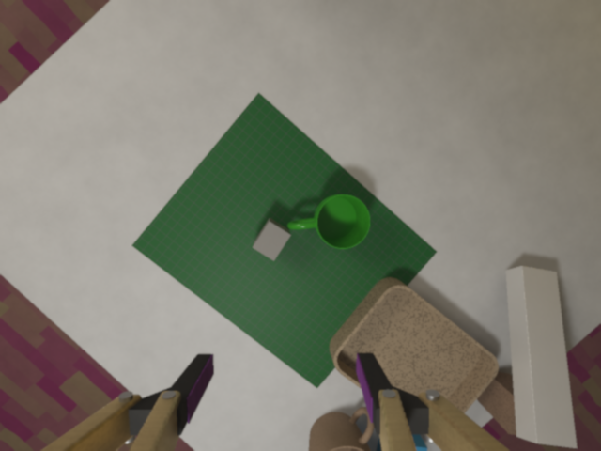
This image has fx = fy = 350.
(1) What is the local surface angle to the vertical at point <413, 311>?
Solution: about 90°
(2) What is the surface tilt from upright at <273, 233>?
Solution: about 90°
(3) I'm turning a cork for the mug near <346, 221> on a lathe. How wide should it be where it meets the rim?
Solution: about 7.1 cm
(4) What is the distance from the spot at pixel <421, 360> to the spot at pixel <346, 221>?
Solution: about 26.4 cm
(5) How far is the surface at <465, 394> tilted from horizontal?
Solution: about 90°
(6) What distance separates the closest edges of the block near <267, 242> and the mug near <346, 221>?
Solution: about 0.5 cm
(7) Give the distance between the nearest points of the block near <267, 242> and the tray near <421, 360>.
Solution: about 15.7 cm
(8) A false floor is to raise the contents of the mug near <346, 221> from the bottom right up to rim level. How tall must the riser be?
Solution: about 5.9 cm
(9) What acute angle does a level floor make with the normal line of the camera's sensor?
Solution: about 82°
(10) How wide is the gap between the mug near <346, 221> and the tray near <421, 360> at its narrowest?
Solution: about 8.8 cm
